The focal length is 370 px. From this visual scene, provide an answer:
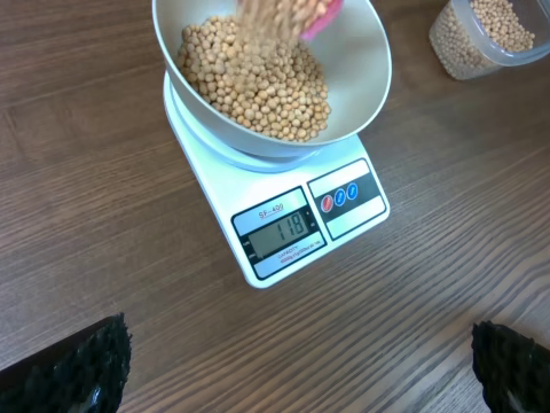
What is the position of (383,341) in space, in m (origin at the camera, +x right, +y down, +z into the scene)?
(0.096, 0.120, 0.321)

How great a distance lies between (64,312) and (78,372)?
21.0 centimetres

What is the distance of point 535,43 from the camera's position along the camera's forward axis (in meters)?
0.44

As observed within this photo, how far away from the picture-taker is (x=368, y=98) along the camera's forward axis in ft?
0.89

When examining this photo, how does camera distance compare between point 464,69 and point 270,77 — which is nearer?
point 270,77

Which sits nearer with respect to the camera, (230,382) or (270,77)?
(230,382)

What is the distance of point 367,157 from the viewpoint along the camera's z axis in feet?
1.12

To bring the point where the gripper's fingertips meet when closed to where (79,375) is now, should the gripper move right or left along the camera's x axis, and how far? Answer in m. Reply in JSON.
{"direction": "left", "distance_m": 0.048}

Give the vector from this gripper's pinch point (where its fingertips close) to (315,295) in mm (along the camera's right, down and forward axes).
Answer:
(27, 41, 219)

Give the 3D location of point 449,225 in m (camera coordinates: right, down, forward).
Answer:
(0.184, 0.020, 0.375)

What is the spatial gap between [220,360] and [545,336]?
351 millimetres

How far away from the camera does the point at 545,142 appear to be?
45.9 centimetres

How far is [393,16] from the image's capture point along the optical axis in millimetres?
430

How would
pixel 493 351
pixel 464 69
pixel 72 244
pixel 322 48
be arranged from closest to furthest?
1. pixel 493 351
2. pixel 72 244
3. pixel 322 48
4. pixel 464 69

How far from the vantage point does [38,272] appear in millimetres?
263

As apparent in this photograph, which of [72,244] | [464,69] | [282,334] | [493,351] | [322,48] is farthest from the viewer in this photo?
[464,69]

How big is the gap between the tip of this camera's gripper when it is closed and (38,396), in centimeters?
5.6

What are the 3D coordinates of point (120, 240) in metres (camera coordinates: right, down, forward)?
(-0.111, 0.025, 0.282)

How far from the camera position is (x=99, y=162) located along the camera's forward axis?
29.2cm

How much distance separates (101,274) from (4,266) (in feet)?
0.19

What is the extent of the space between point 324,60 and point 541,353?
0.30 metres

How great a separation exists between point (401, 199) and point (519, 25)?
0.30 meters

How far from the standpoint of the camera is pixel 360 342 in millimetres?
315

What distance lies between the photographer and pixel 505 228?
398 millimetres

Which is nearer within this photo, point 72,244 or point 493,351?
point 493,351

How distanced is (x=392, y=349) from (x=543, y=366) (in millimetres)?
277

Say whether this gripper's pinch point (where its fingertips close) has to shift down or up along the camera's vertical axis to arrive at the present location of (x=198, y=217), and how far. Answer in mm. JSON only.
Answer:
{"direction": "up", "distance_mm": 25}
